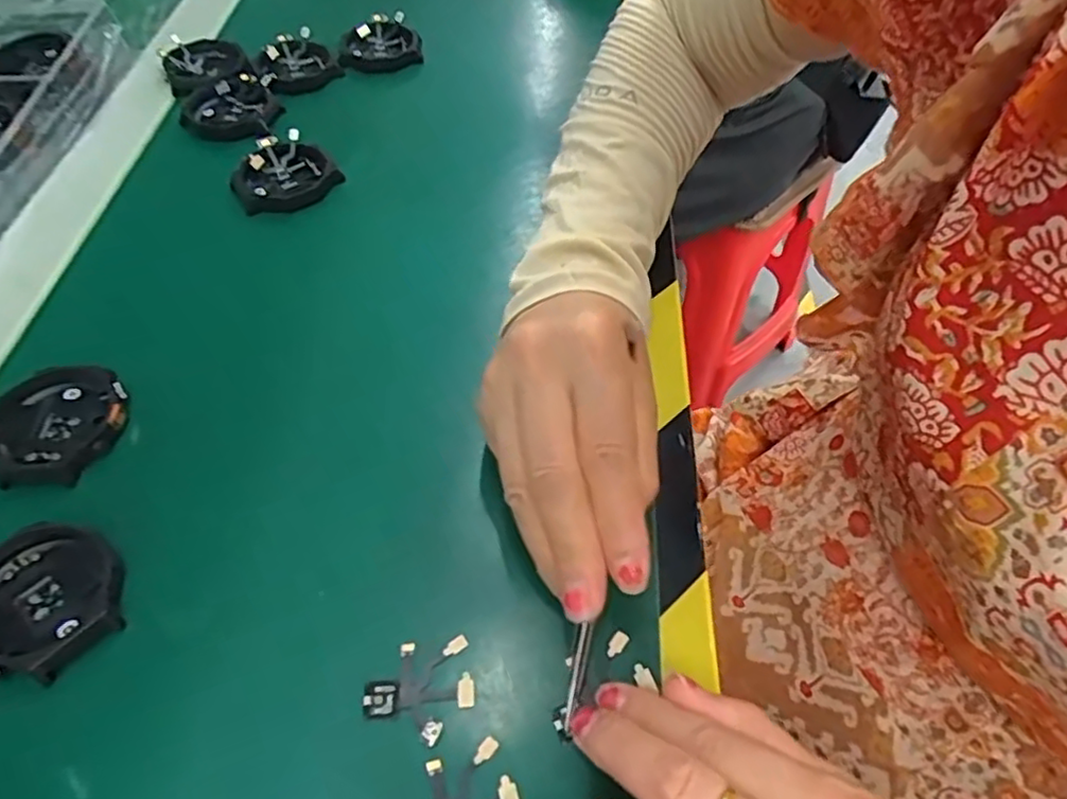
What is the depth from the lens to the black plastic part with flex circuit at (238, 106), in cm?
38.6
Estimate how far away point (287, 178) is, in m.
0.351
